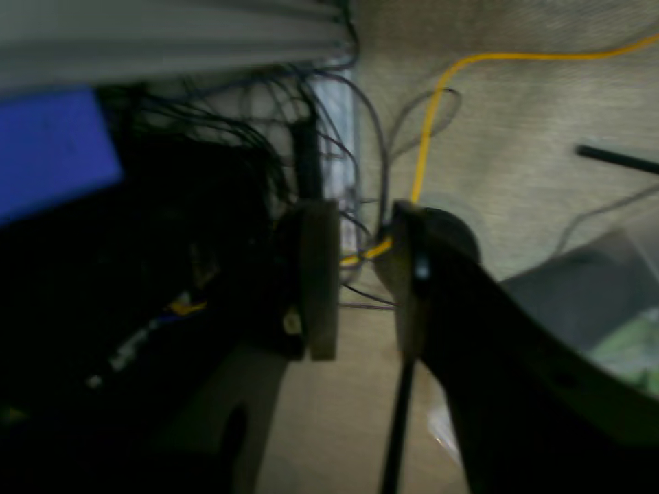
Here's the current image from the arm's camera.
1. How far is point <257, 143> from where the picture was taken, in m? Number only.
0.743
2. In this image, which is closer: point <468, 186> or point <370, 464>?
point <468, 186>
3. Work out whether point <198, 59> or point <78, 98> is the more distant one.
point <198, 59>
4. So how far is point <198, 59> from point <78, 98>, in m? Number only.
0.113
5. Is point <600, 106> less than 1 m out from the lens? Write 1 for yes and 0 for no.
1
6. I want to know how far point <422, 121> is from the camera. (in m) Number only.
0.626
